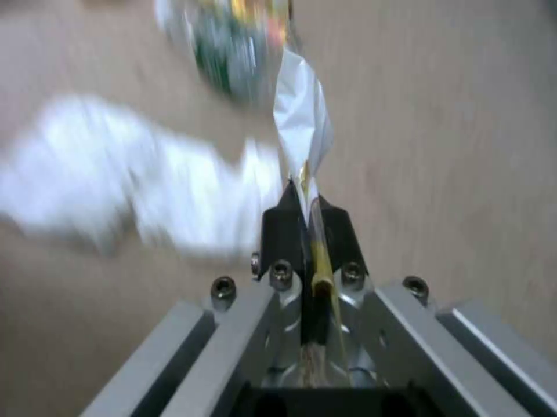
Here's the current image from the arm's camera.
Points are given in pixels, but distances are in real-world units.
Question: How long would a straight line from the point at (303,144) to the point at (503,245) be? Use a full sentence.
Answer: Between the point at (303,144) and the point at (503,245), the distance is 157 millimetres.

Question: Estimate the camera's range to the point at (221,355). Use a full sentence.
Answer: The distance from the camera to the point at (221,355) comes out to 65 millimetres.

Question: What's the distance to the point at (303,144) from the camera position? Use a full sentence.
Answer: Seen from the camera, the point at (303,144) lies at a depth of 132 millimetres.

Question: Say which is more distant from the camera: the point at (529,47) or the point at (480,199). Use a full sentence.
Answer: Checking the point at (529,47) against the point at (480,199), the farther from the camera turns out to be the point at (529,47).

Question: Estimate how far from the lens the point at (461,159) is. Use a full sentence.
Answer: Seen from the camera, the point at (461,159) lies at a depth of 232 millimetres.

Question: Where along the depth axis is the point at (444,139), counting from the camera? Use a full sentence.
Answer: Judging by eye, the point at (444,139) is 244 millimetres from the camera.

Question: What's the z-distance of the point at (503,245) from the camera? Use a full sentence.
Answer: The distance from the camera to the point at (503,245) is 189 millimetres.

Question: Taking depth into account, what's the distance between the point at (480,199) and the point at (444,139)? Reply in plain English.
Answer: Straight-line distance, the point at (480,199) to the point at (444,139): 53 millimetres.

